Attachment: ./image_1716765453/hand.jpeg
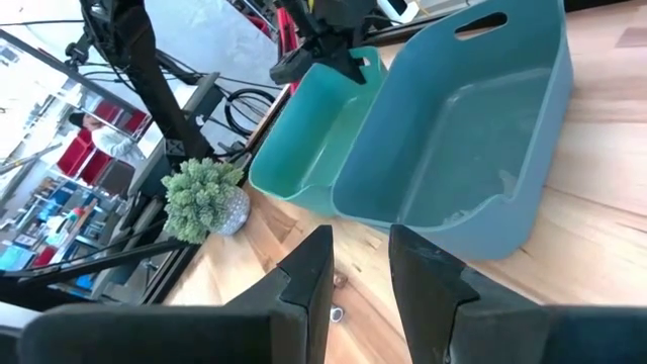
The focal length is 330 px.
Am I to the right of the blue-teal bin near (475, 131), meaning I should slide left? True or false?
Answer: false
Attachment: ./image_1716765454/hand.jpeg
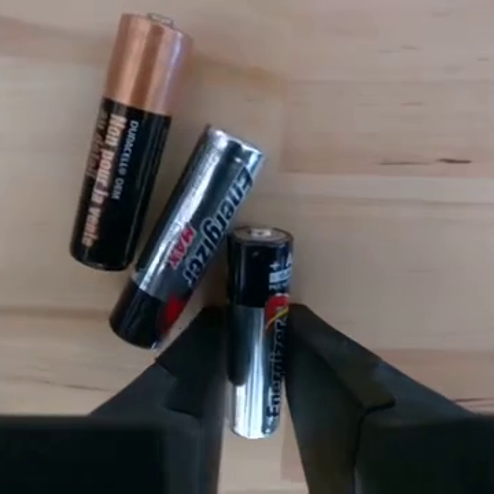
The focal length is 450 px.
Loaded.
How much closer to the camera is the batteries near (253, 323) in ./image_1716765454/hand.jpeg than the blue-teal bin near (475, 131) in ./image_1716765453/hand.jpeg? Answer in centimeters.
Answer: 22.6
